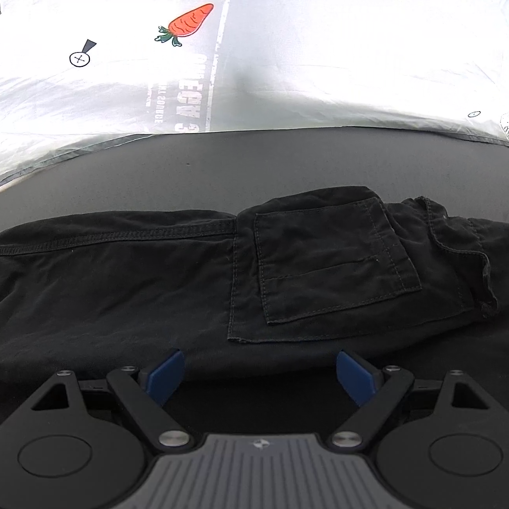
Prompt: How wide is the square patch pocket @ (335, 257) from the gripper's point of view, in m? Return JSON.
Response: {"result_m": 0.105}

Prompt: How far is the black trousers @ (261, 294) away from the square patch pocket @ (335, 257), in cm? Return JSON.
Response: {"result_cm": 5.8}

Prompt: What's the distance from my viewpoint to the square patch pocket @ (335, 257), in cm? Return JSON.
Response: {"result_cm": 19.9}

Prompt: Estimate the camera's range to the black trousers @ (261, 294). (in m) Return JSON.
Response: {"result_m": 0.197}

